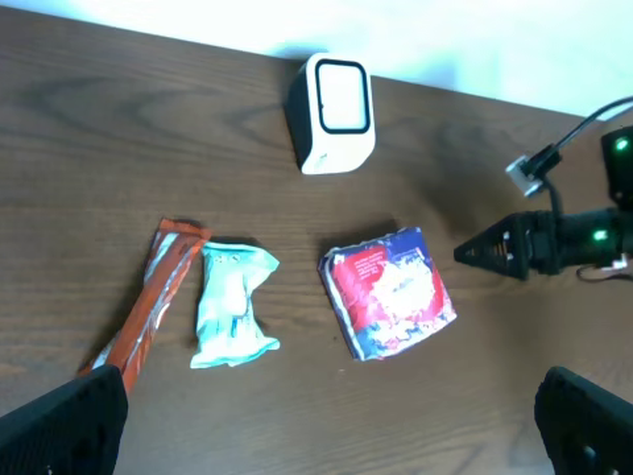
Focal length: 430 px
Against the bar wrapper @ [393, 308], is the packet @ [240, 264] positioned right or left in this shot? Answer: Left
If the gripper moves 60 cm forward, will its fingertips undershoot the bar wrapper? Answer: No
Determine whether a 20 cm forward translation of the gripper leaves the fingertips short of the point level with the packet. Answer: Yes
